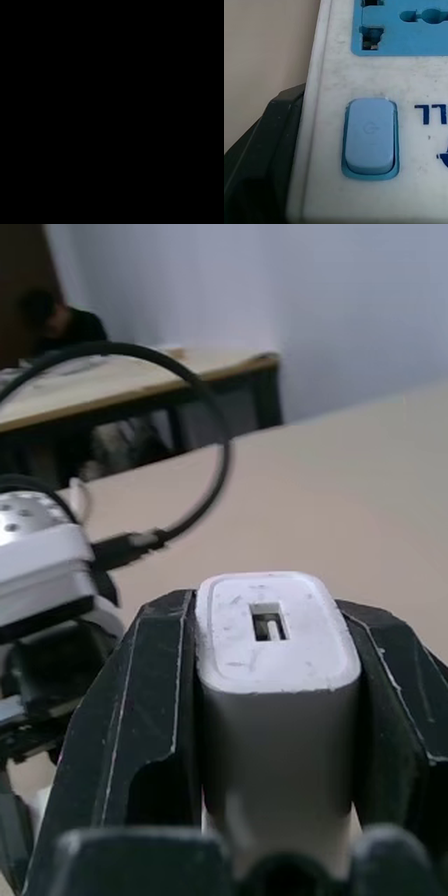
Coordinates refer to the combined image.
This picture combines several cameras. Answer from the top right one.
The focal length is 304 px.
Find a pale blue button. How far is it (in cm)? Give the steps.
Location: (370, 138)
Edge pixels: (369, 98), (369, 174)
Apparent span = 174 − 98 = 76 px
True span ≈ 1.7 cm
Depth = focal length × true span ÷ apparent span = 304 × 1.7 ÷ 76 = 6.8 cm
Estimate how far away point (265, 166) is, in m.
0.06
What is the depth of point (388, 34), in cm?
8.9
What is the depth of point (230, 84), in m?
0.12
